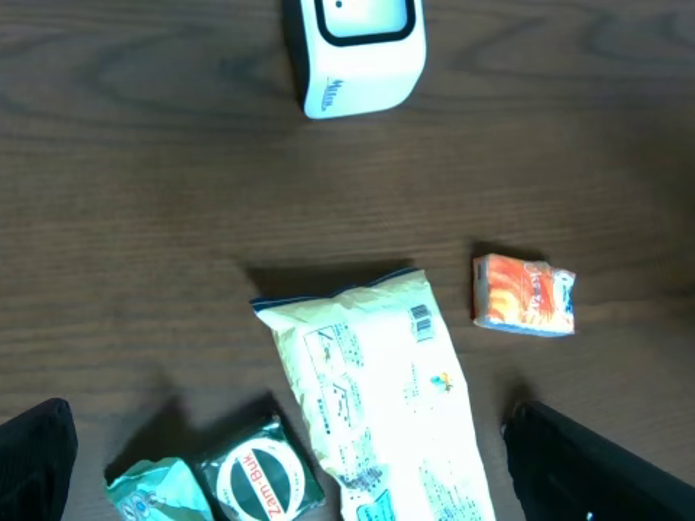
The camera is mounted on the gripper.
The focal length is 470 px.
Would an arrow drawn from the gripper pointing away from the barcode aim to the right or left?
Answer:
Left.
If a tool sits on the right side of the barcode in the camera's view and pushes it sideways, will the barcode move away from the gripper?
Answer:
No.
